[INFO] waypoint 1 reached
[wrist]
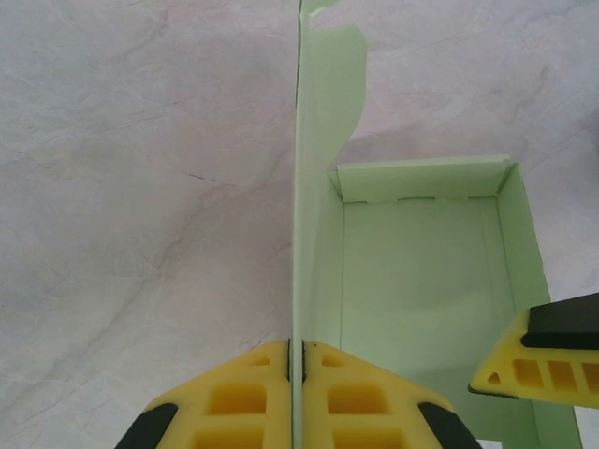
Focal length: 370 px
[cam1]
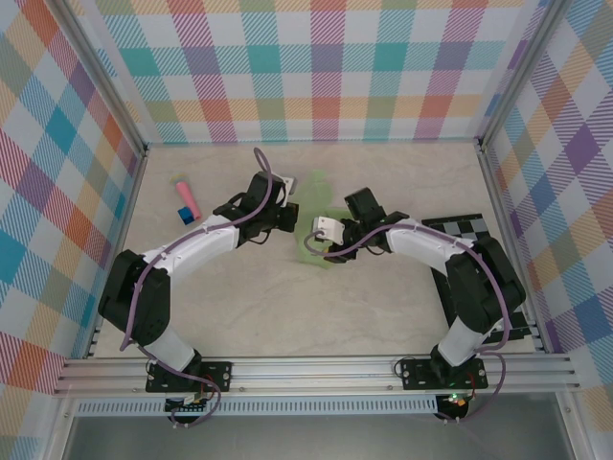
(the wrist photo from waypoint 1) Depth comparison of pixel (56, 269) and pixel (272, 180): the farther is pixel (272, 180).
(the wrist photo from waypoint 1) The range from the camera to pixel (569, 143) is 0.330 metres.
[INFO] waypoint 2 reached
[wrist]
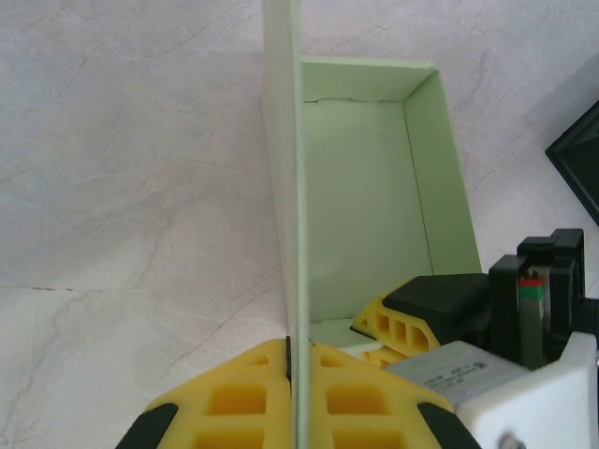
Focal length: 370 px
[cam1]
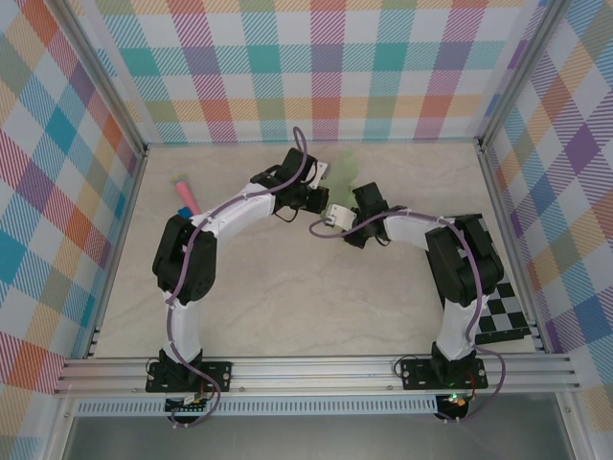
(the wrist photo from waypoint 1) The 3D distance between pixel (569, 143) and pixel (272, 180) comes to 0.278 metres.
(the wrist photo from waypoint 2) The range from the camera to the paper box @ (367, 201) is 0.234 metres.
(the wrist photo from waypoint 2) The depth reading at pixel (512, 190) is 0.278 metres.
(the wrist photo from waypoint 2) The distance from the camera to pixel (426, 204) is 0.237 metres.
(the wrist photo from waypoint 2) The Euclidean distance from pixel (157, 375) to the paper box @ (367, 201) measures 0.156 metres.
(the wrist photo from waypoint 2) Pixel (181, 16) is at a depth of 0.230 metres.
